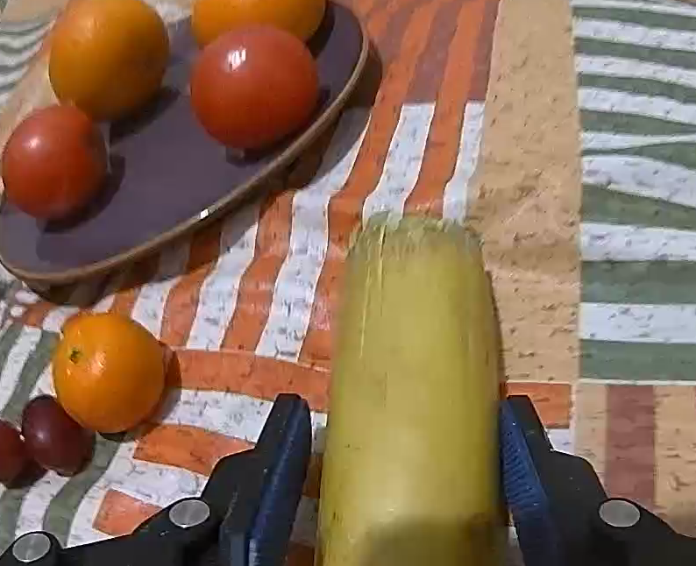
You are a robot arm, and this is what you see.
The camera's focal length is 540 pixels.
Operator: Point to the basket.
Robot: The camera can't see the basket from here.
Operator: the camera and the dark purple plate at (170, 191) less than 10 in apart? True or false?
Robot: True.
